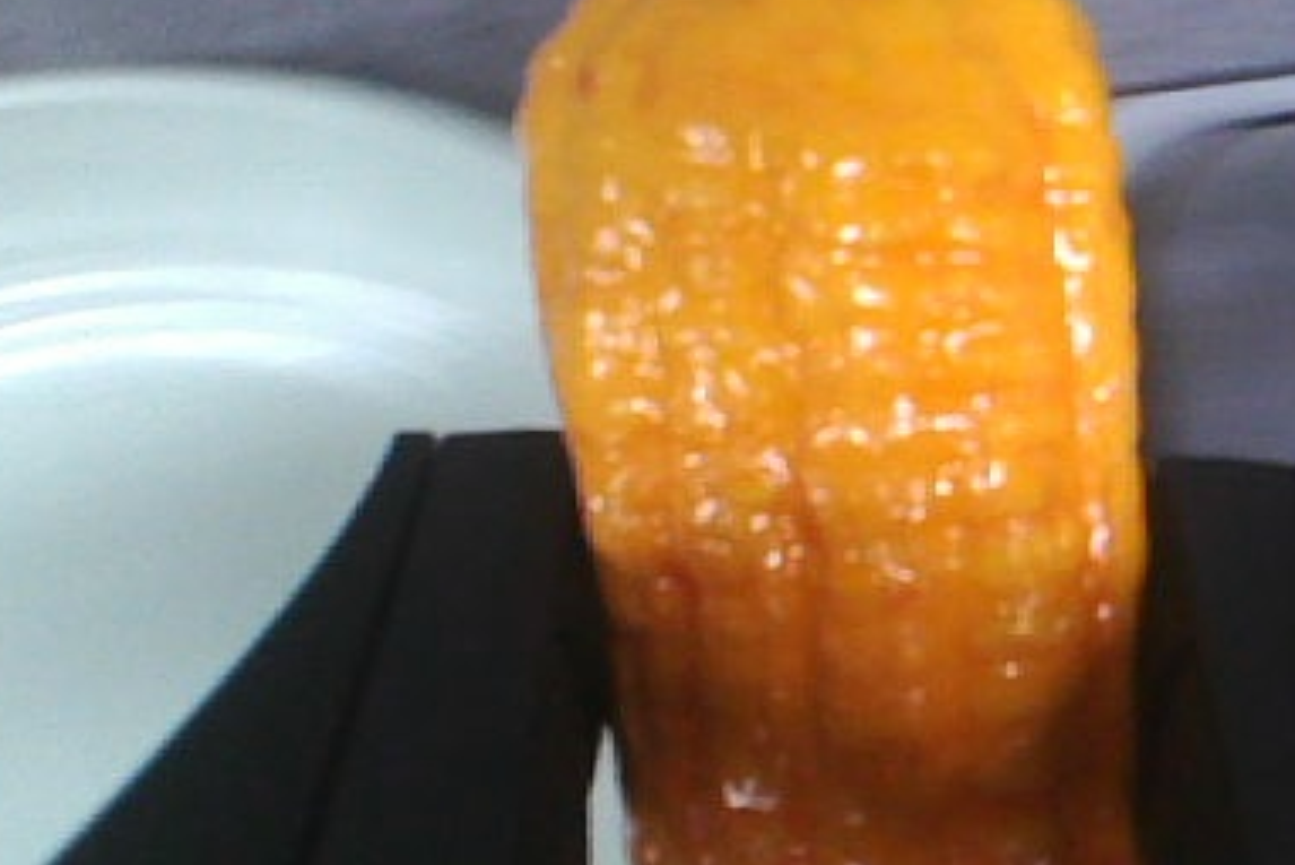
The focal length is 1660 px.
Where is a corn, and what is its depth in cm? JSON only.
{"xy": [828, 228], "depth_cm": 10.0}
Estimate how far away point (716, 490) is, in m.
0.102
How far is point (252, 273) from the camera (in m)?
0.192
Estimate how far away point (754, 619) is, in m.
0.102
